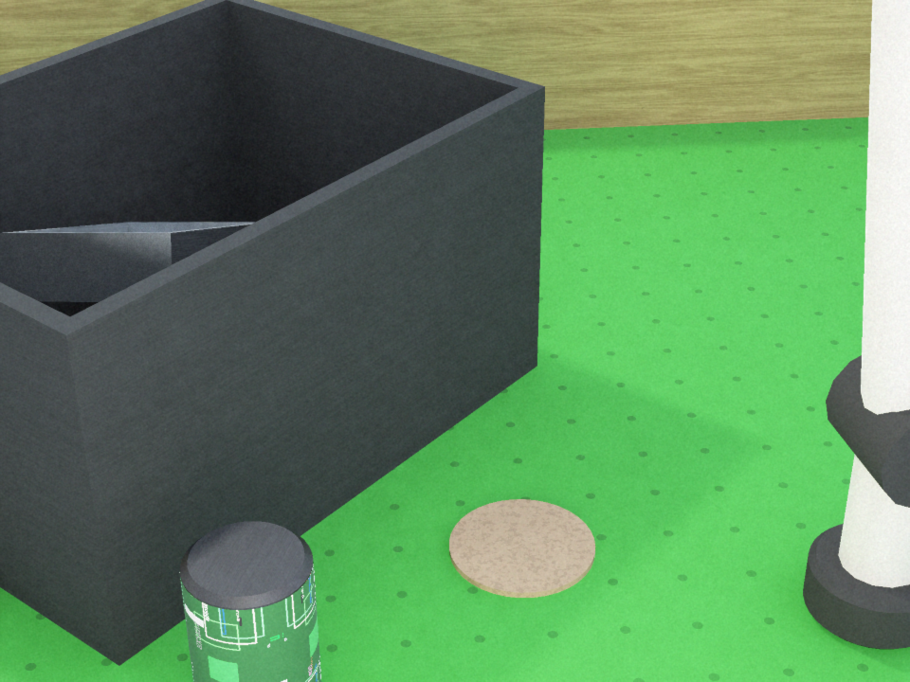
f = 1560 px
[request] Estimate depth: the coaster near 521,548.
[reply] roughly 96.0cm
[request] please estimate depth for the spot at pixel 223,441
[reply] roughly 88.7cm
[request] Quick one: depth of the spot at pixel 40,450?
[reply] roughly 83.2cm
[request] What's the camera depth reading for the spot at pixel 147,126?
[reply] roughly 115.3cm
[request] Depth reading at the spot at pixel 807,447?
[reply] roughly 105.7cm
